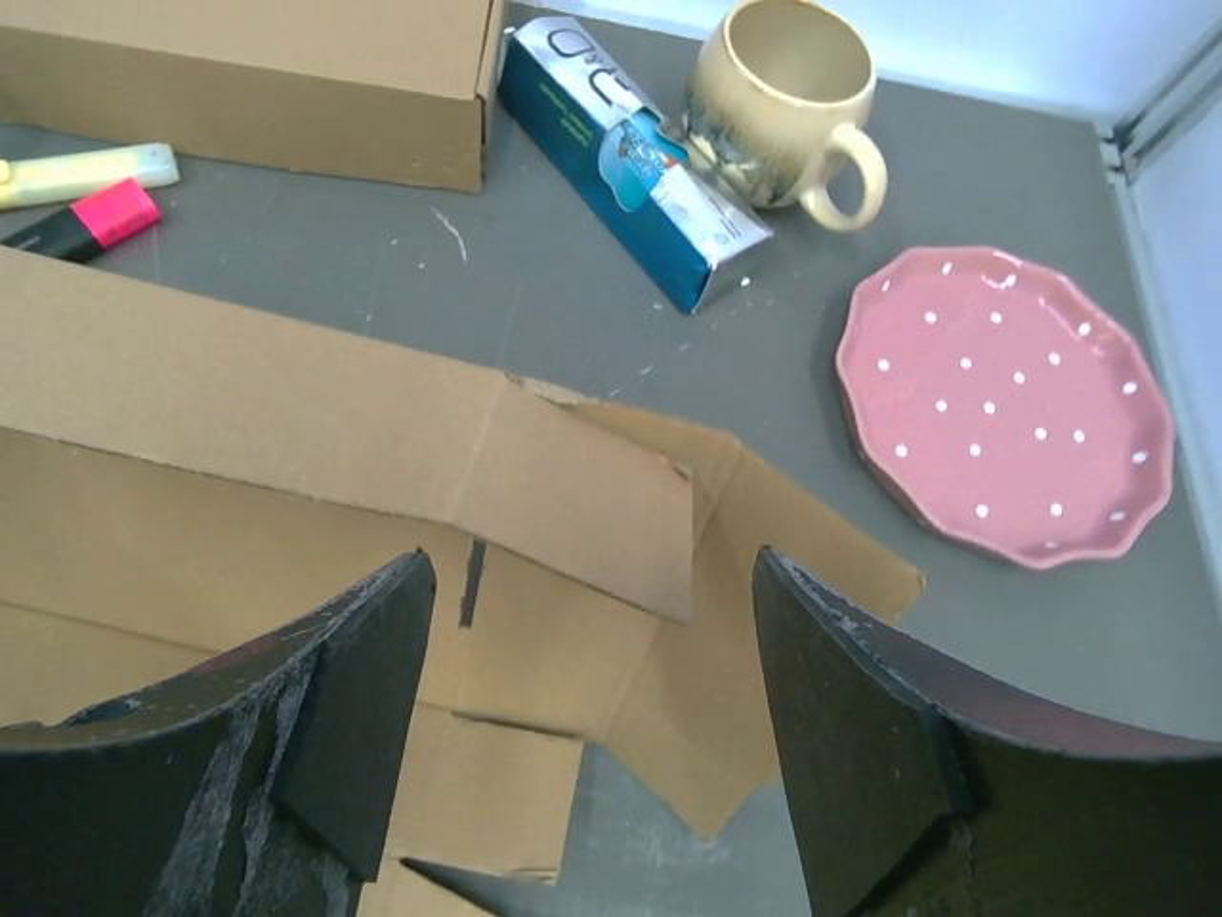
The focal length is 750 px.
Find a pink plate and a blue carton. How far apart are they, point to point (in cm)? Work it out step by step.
Pink plate: pixel (1012, 415), depth ~ 41.5 cm
Blue carton: pixel (579, 106), depth ~ 41.3 cm
Offset in the image plane ~ 29.6 cm
Depth offset = 41.5 - 41.3 = 0.2 cm
Total distance = sqrt(offset in the image plane**2 + depth offset**2) = sqrt(29.6**2 + 0.2**2) = 29.6 cm
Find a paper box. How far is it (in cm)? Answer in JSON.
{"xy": [214, 463], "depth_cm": 16.3}
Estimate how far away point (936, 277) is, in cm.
44.0
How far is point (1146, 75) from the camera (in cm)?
54.3
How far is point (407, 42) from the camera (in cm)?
38.1
